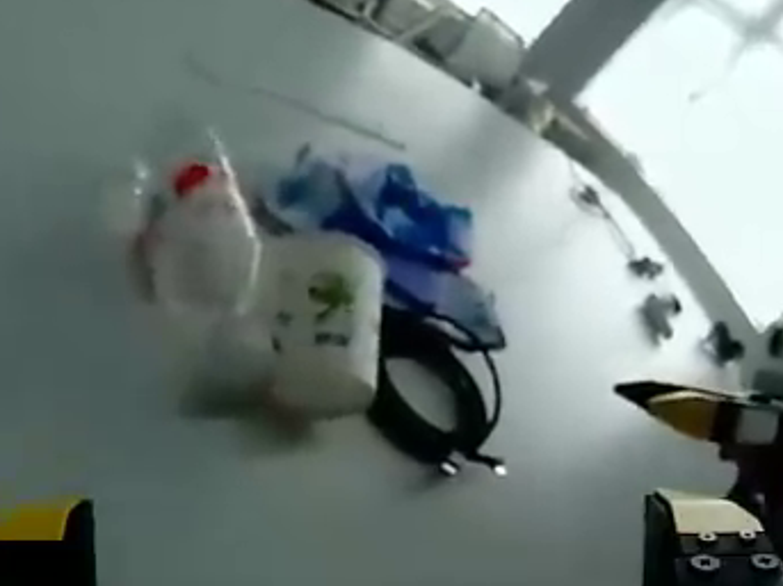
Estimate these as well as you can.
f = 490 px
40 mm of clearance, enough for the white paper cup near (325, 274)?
No
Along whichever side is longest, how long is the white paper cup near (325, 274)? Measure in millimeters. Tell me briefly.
Somewhere around 95 mm.
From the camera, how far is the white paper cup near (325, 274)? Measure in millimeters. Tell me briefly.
The depth is 242 mm.
